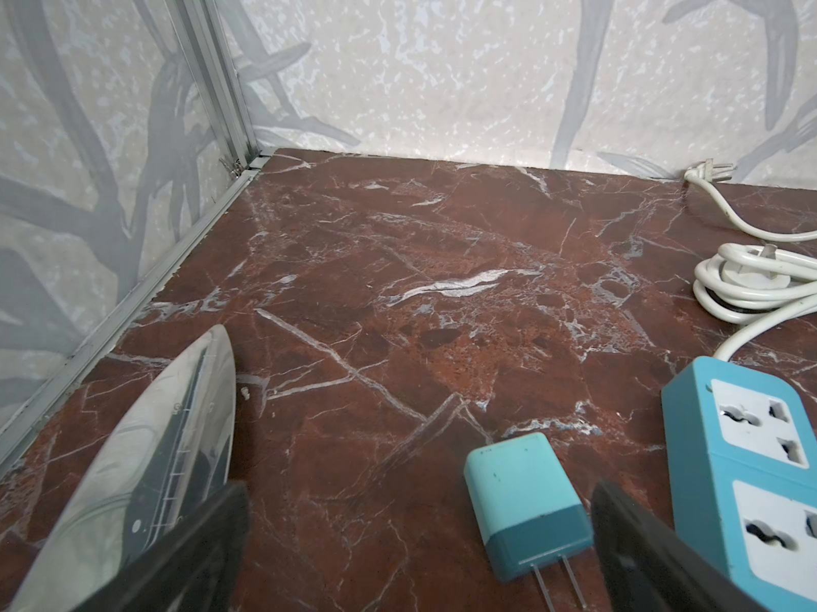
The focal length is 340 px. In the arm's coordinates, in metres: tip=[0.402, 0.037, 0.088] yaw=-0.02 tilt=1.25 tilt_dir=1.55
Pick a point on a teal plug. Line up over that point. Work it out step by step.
Teal plug: pixel (532, 519)
Going straight down, the gripper lands at: (416, 566)
Offset right in the image: about 0.047 m
Offset up in the image: about 0.010 m
Image right, in the arm's axes = (cos(yaw), sin(yaw)) = (cos(-0.02), sin(-0.02)) = (1.000, -0.020)
Image up, in the arm's axes = (-sin(yaw), cos(yaw)) = (0.020, 1.000)
Move = offset right * image right + offset up * image up = 0.047 * (1.000, -0.020) + 0.010 * (0.020, 1.000) = (0.047, 0.009) m
New position = tip + move = (0.402, 0.037) + (0.047, 0.009) = (0.449, 0.046) m
Length of the move = sqrt(0.047^2 + 0.009^2) = 0.048 m
Already lined up (within 0.02 m)? 0.048 >= 0.02, so no
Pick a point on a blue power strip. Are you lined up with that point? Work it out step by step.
Blue power strip: pixel (761, 517)
Going straight down, the gripper lands at: (416, 566)
Offset right in the image: about 0.137 m
Offset up in the image: about 0.009 m
Image right, in the arm's axes = (cos(yaw), sin(yaw)) = (cos(-0.02), sin(-0.02)) = (1.000, -0.020)
Image up, in the arm's axes = (-sin(yaw), cos(yaw)) = (0.020, 1.000)
Move = offset right * image right + offset up * image up = 0.137 * (1.000, -0.020) + 0.009 * (0.020, 1.000) = (0.137, 0.006) m
New position = tip + move = (0.402, 0.037) + (0.137, 0.006) = (0.539, 0.043) m
Length of the move = sqrt(0.137^2 + 0.006^2) = 0.137 m
Lined up (within 0.02 m)? 0.137 >= 0.02, so no
